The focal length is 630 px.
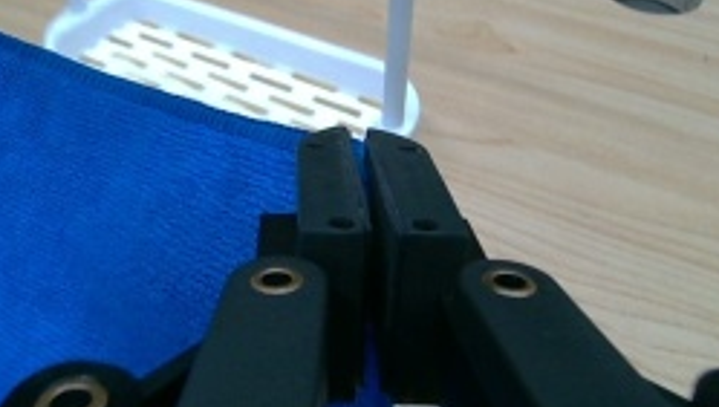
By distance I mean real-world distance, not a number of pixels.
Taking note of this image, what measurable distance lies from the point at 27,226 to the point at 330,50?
13.6 cm

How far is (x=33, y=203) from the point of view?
6.60 inches

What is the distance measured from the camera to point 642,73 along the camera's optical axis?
0.936 ft

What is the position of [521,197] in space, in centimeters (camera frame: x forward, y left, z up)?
(23.2, -5.8, 0.2)

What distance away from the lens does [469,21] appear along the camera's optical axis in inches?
12.21

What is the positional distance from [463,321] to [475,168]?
0.175 m

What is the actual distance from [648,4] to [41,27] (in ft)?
1.029

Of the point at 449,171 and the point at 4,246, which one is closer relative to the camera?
the point at 4,246

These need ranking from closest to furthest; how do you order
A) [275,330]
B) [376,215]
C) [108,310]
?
[275,330], [376,215], [108,310]

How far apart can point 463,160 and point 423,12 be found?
10.7 cm

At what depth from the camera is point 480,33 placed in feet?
0.997

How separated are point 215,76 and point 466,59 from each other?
0.115 meters

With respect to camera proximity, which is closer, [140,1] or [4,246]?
[4,246]

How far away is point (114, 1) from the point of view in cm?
27.3

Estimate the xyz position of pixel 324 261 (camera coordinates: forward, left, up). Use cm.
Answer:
(7.8, 0.4, -0.7)

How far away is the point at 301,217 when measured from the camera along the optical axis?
81 millimetres

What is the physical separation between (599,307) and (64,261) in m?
0.158

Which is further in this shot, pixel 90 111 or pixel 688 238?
pixel 688 238

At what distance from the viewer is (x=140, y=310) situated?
0.493 feet

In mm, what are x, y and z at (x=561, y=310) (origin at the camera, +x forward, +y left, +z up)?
(68, -21, -11)

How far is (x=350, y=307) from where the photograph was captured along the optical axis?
3.12 inches

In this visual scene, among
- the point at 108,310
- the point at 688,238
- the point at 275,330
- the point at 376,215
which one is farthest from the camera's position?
the point at 688,238

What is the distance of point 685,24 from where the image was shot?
1.024 ft
